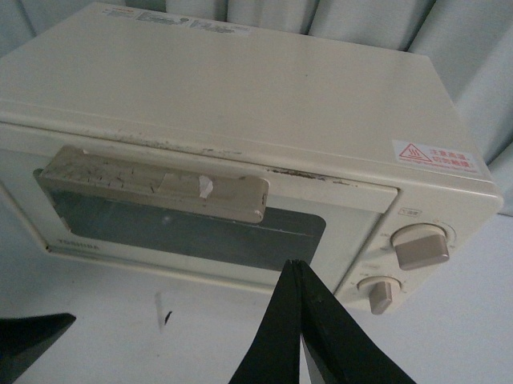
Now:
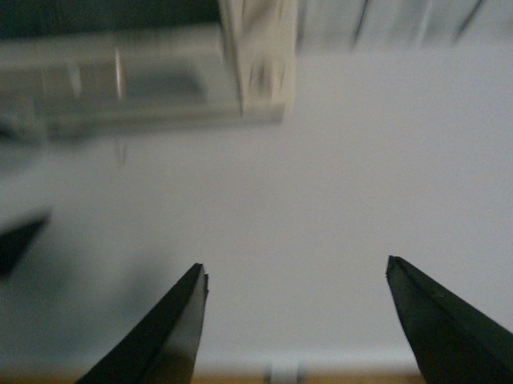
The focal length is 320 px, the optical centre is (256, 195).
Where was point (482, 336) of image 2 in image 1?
on the gripper
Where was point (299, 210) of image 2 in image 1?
out of view
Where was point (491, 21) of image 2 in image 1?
out of view
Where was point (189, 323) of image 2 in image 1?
on the gripper
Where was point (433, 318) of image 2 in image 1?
on the gripper
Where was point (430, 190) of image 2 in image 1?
out of view
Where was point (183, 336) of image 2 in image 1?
on the gripper
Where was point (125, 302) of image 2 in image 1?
out of view
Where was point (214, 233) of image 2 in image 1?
out of view
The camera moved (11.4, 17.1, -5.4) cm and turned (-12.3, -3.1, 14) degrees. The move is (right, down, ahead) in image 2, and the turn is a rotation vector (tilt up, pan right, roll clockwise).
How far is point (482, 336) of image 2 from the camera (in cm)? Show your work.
Match in image 1: it moves with the camera, so can't triangulate
Estimated depth ~ 6.6 cm
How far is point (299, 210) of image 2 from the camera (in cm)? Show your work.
Match in image 1: out of view, so can't triangulate
Estimated depth ~ 31.7 cm
